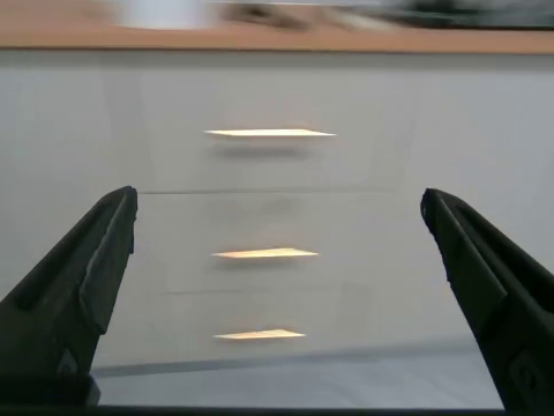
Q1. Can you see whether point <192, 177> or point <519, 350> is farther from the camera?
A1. Point <192, 177>

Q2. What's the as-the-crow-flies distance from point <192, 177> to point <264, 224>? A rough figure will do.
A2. ~155mm

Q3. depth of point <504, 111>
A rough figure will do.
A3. ~619mm

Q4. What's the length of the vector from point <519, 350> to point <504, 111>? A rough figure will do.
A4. ~643mm

